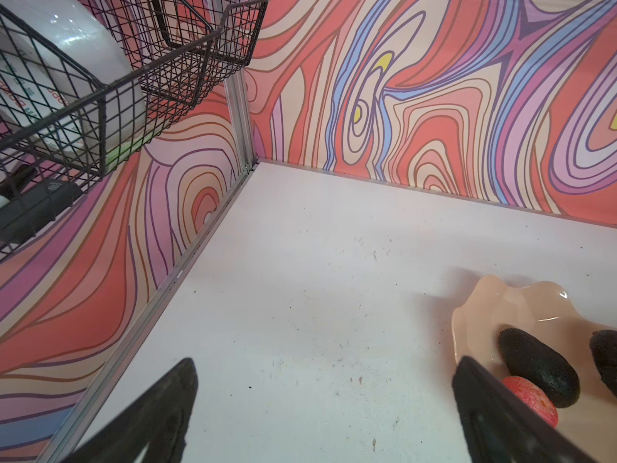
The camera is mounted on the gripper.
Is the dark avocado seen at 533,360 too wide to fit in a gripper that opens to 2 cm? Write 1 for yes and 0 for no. 1
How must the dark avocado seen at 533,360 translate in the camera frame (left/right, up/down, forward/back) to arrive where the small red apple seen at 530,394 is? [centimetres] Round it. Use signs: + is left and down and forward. [3, 2, -3]
